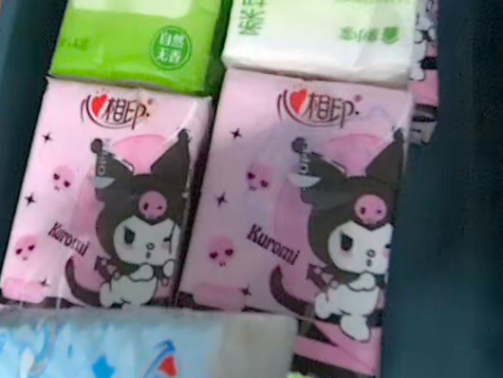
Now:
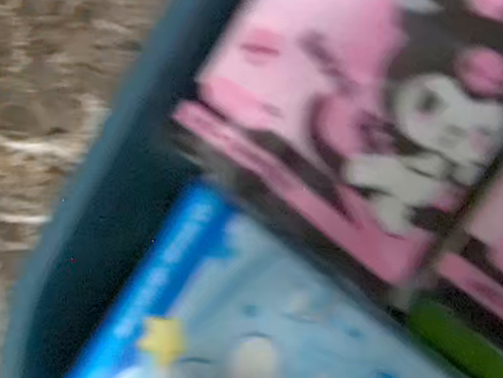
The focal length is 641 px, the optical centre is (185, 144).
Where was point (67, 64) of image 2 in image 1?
out of view
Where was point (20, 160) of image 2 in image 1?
out of view
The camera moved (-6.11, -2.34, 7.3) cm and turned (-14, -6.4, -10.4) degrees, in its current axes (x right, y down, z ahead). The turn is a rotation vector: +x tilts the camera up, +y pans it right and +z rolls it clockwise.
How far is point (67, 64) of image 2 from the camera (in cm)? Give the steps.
In image 1: out of view, so can't triangulate
Estimated depth ≈ 20.1 cm
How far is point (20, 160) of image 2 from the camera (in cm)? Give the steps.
In image 1: out of view, so can't triangulate
Estimated depth ≈ 20.3 cm
